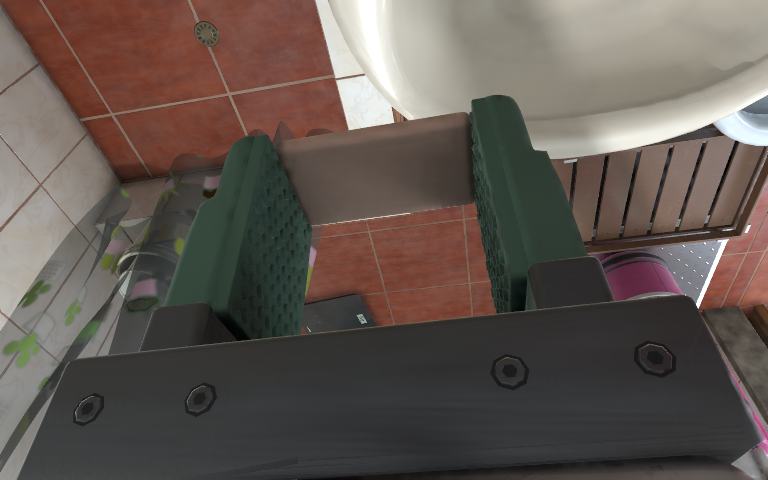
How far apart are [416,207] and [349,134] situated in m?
0.03

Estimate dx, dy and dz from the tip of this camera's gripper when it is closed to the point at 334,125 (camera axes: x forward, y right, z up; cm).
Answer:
(116.4, -13.5, 29.4)

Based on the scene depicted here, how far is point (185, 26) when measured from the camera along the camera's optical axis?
1119 mm

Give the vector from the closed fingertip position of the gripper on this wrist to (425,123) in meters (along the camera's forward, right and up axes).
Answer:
(-0.015, 0.011, 0.010)

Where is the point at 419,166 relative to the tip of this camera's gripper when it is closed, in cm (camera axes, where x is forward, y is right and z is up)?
(-0.7, 1.0, 0.1)

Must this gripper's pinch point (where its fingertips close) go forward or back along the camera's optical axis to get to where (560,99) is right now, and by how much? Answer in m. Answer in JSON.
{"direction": "forward", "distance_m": 0.357}

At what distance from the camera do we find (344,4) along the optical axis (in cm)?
38.8

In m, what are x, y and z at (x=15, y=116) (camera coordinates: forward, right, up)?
(1.096, -0.853, 0.286)

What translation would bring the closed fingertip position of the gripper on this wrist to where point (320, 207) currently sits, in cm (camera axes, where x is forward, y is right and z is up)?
(0.5, -1.7, -0.9)

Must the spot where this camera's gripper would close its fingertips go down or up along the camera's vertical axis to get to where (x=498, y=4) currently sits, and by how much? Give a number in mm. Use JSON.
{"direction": "up", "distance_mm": 228}

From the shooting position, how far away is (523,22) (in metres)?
0.51

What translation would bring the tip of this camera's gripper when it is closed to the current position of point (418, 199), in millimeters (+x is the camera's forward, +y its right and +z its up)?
(3, 10, -7)

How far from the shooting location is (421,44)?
0.45 m

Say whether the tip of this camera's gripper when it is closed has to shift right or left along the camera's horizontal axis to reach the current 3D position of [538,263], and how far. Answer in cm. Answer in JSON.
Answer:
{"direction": "right", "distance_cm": 2.6}

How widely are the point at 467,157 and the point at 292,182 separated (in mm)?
47

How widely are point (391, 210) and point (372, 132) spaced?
27 millimetres

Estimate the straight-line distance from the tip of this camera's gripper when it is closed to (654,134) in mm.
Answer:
439

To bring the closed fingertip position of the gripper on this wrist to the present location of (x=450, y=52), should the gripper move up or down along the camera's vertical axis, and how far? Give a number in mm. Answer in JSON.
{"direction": "up", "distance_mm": 172}

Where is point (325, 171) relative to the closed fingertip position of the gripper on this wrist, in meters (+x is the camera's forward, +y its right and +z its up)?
(-0.006, -0.015, -0.001)

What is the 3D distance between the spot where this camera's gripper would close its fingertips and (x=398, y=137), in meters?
0.02
